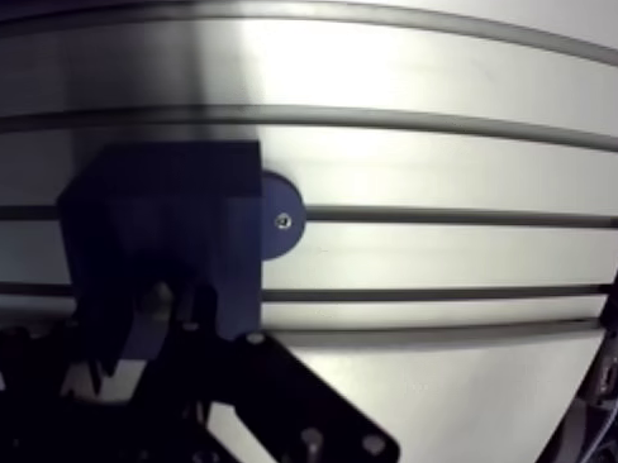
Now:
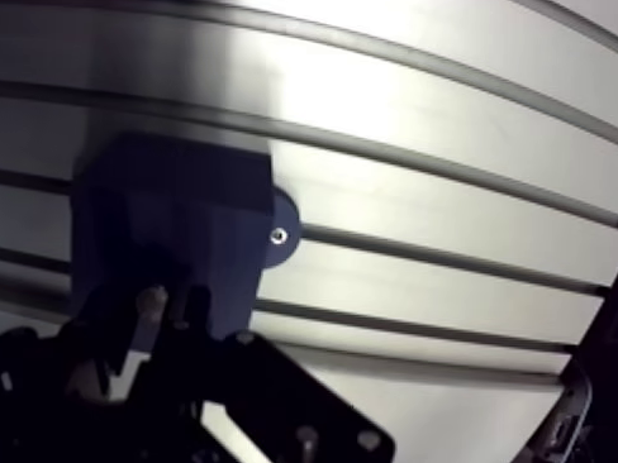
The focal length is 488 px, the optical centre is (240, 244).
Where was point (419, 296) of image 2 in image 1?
[436, 260]
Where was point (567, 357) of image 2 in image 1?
[604, 297]
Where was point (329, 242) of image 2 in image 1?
[336, 219]
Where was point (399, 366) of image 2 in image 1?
[429, 335]
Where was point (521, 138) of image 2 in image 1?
[510, 77]
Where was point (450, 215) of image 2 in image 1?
[451, 170]
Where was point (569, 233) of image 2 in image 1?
[581, 167]
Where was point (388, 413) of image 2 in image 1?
[424, 385]
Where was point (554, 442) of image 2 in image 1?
[604, 388]
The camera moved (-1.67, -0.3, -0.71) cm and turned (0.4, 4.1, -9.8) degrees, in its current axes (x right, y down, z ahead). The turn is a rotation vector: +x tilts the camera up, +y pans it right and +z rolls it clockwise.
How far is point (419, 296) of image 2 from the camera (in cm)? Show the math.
In image 1: (436, 260)
Lens distortion: too large to triangulate
Depth: about 26.7 cm
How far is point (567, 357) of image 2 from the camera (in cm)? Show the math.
In image 1: (604, 297)
Lens distortion: too large to triangulate
Depth: about 28.7 cm
